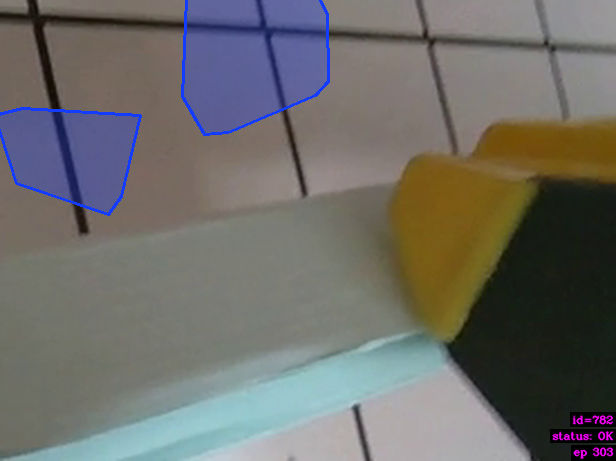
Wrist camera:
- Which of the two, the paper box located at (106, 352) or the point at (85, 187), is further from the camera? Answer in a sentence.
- Of the pair the paper box located at (106, 352) and the point at (85, 187), the one farther out is the point at (85, 187).
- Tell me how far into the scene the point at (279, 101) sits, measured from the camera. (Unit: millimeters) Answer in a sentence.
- The depth at the point at (279, 101) is 348mm.
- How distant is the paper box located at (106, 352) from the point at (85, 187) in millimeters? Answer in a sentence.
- The Euclidean distance from the point at (85, 187) to the paper box located at (106, 352) measures 156mm.
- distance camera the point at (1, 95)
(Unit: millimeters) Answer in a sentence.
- The range from the camera to the point at (1, 95) is 264mm.
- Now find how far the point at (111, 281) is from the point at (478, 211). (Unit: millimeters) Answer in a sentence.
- Measured point to point, the point at (478, 211) and the point at (111, 281) are 66mm apart.
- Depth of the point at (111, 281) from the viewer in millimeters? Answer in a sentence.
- The depth at the point at (111, 281) is 139mm.
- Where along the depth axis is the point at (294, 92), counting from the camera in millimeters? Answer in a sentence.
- From the lens, the point at (294, 92) is about 355mm away.
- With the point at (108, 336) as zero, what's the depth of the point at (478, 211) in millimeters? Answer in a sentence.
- The depth gap between the point at (108, 336) and the farther point at (478, 211) is 32mm.
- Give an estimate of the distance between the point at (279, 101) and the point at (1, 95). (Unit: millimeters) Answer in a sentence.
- distance from the point at (279, 101) to the point at (1, 95) is roughly 117mm
